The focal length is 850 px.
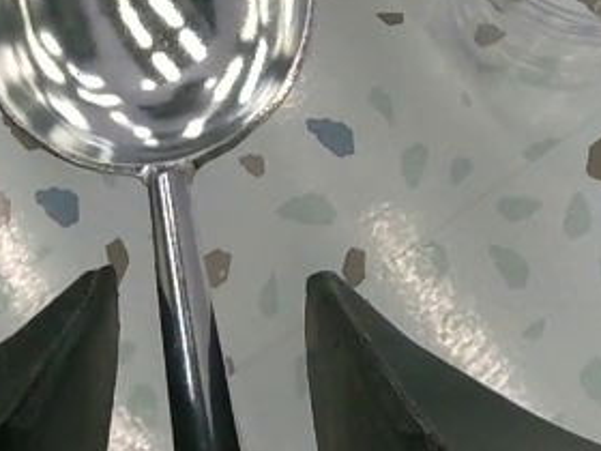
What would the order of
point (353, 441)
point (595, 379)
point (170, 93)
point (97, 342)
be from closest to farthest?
point (353, 441) → point (97, 342) → point (170, 93) → point (595, 379)

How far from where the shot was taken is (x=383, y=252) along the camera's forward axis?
0.302 m

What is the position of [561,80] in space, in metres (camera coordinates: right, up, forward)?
(0.092, 0.052, 0.310)

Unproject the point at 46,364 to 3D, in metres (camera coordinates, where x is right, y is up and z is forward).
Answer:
(-0.030, -0.016, 0.098)

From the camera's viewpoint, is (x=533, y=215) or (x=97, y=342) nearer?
(x=97, y=342)

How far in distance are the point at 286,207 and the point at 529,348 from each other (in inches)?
3.77

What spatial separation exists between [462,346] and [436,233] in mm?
40

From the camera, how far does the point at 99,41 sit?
14.6 cm

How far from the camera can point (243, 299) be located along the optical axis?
29.9cm

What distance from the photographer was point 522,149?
306 millimetres

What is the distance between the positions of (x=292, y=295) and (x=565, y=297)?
0.093 metres

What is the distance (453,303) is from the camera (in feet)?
0.982

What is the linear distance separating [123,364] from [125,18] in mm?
176

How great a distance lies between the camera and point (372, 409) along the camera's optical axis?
0.293ft

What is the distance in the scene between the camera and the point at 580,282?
0.985 feet

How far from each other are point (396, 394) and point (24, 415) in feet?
0.127

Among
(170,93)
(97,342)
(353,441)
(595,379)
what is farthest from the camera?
(595,379)

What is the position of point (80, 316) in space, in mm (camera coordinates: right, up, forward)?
(-31, -13, 116)

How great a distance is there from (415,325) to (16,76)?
0.192 m

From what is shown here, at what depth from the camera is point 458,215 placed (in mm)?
303

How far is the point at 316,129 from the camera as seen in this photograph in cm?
30.8

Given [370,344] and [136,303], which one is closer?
[370,344]

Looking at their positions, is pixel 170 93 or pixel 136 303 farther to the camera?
pixel 136 303
